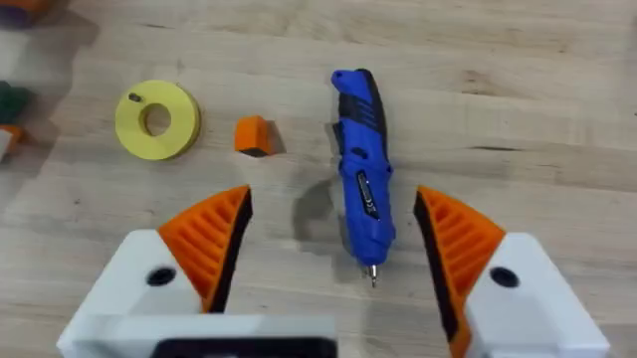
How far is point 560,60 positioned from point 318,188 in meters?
0.309

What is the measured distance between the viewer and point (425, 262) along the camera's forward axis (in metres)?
0.406

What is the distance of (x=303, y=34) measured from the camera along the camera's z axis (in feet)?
1.368

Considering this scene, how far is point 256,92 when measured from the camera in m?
0.417

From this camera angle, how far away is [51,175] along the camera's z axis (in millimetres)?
419

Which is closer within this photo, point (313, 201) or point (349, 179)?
point (349, 179)

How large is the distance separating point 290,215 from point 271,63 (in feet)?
0.577

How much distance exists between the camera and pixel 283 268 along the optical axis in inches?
16.15

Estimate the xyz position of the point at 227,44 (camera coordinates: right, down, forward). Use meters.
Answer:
(-0.109, -0.149, 0.419)

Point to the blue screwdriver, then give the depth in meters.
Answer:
(360, 174), 0.370 meters

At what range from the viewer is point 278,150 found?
1.359 feet

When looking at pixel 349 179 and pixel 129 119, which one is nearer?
pixel 349 179

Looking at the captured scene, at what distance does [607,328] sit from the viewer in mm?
399

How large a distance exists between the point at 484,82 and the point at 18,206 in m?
0.552

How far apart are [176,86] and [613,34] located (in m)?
0.494

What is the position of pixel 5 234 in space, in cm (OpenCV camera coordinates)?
(-36.5, 7.0, 41.9)

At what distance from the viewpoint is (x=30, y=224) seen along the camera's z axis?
16.47 inches

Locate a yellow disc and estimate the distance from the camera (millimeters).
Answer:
(157, 118), 415 millimeters
